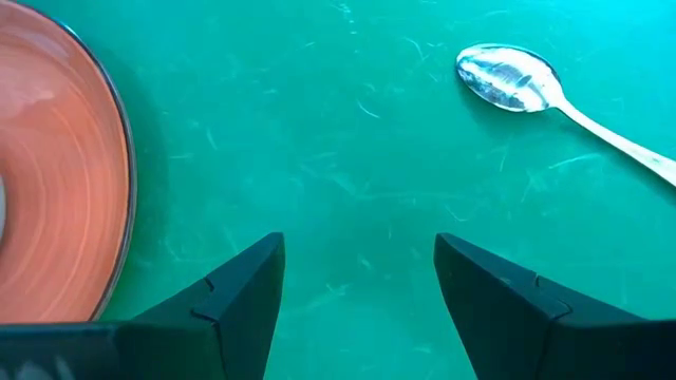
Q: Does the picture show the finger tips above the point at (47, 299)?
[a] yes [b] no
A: a
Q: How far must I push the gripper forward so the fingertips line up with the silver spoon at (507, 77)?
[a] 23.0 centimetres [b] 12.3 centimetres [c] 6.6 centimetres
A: b
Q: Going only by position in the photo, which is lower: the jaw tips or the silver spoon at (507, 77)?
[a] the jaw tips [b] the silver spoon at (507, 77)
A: a
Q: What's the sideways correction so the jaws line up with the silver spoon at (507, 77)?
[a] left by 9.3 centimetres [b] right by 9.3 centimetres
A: b
